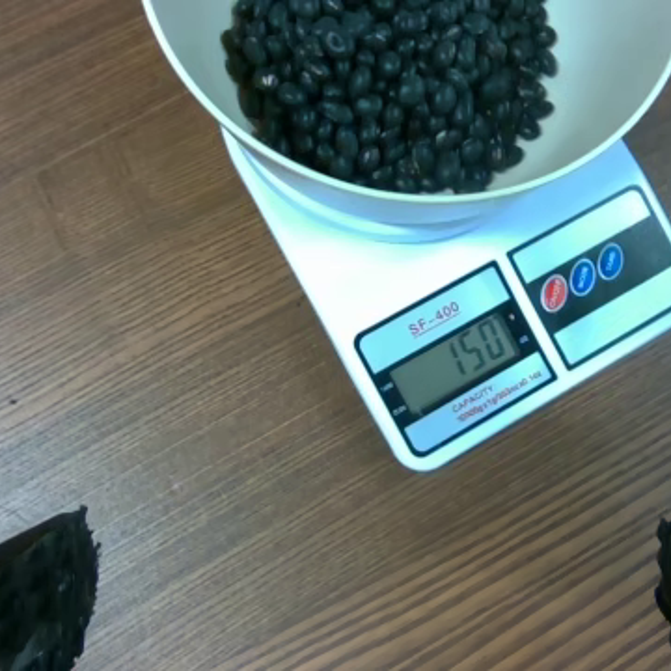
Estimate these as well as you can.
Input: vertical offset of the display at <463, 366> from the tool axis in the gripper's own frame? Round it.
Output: Down by 5 centimeters.
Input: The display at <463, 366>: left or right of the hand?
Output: Right.
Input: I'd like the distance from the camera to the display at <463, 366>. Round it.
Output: 25 centimeters.
